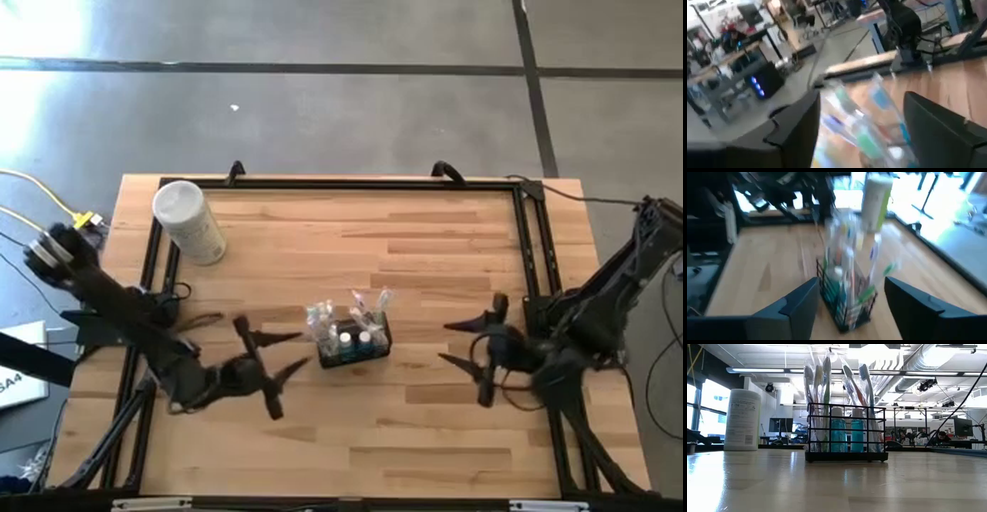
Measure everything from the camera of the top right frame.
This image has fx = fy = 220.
Please estimate the fingertips' distance from the brushes near column 862, row 124.
Answer: 0.154 m
